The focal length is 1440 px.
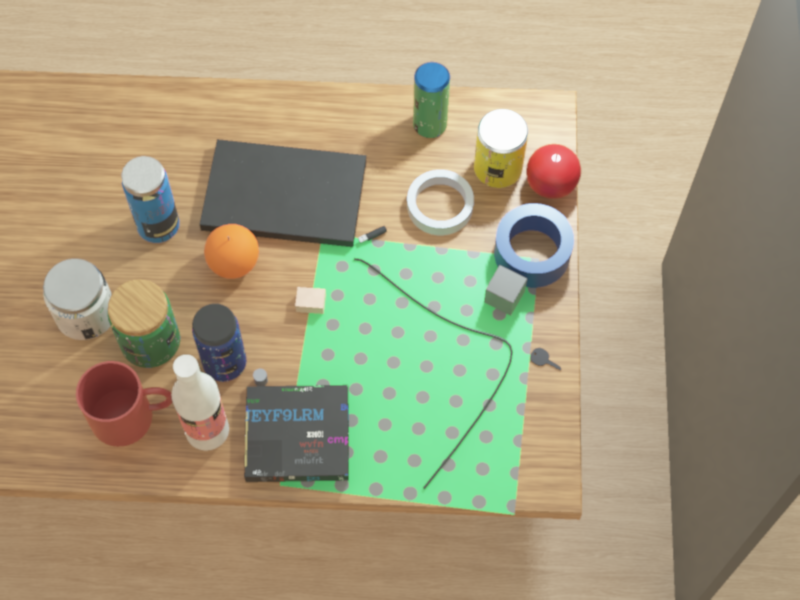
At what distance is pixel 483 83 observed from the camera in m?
2.957

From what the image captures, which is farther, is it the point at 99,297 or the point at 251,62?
the point at 251,62

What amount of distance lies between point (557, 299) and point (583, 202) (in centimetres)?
79.2

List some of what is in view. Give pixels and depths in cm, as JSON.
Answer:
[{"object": "cube", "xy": [505, 290], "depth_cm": 203.9}, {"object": "jar", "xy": [77, 298], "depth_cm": 197.1}]

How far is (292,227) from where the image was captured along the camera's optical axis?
6.914ft

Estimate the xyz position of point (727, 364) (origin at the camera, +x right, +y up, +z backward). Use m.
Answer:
(0.490, -0.097, -2.155)

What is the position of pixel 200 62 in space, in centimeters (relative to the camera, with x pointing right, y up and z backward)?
(-41.2, 49.1, -297.6)

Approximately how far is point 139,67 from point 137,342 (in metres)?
1.170

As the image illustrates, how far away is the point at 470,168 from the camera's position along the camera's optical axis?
2175 mm

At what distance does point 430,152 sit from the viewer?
2.187 m

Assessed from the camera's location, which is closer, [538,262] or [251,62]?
[538,262]

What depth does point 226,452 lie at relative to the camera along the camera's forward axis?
1982 millimetres

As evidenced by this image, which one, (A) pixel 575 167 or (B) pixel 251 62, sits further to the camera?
(B) pixel 251 62

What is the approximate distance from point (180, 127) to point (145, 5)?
92.8 cm

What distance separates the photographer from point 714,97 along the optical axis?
9.663 ft

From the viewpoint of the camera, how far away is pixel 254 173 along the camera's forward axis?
214.6 cm

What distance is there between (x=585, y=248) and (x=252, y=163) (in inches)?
34.36

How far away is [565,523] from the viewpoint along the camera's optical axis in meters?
2.562
